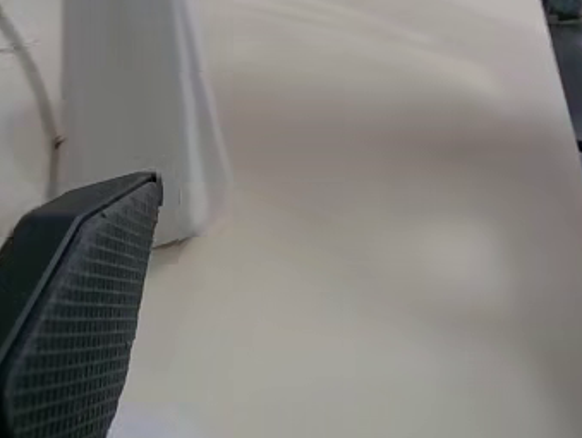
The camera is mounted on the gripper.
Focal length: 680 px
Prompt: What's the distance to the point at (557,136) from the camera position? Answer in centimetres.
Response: 44.8 cm

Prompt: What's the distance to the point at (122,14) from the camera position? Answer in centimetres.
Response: 28.3 cm

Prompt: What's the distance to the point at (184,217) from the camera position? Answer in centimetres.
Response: 33.5 cm

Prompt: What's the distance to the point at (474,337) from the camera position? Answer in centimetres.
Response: 32.3 cm

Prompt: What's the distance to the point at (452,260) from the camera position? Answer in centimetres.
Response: 36.1 cm

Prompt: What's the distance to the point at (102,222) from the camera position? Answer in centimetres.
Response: 8.2 cm

